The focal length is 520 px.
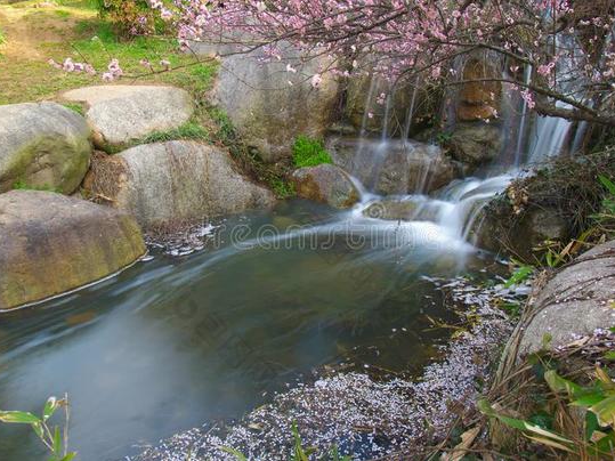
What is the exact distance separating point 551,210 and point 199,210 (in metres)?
4.23

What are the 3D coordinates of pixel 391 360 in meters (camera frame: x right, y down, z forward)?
(0.61, 0.94, 3.73)

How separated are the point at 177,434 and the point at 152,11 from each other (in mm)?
7674

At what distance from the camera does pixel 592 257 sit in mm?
2349

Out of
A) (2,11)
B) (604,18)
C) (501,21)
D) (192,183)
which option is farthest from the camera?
(2,11)

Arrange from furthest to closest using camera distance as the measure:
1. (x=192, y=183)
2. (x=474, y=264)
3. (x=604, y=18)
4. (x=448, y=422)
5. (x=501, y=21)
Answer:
(x=192, y=183) > (x=474, y=264) > (x=604, y=18) > (x=501, y=21) > (x=448, y=422)

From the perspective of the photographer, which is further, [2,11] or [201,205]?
[2,11]

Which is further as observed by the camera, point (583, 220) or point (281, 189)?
point (281, 189)

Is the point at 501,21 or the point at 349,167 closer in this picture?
the point at 501,21

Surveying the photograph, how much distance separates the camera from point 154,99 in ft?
23.3

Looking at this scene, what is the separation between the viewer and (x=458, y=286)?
15.5ft

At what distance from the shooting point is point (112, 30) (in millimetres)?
9614

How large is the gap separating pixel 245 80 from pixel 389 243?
3.47 meters

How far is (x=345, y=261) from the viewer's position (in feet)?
18.1

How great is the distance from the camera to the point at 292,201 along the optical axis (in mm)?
7256

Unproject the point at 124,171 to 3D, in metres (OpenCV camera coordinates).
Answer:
(-2.23, -0.72, 6.35)

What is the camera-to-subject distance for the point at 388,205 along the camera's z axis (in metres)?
6.83

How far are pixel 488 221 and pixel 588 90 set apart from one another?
1.83 metres

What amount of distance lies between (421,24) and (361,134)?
4.77 meters

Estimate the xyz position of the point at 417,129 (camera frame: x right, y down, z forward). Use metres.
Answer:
(1.62, -1.50, 7.60)

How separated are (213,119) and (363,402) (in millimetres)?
5297

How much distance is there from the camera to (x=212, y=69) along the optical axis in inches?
316

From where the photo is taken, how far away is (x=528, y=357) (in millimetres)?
1784
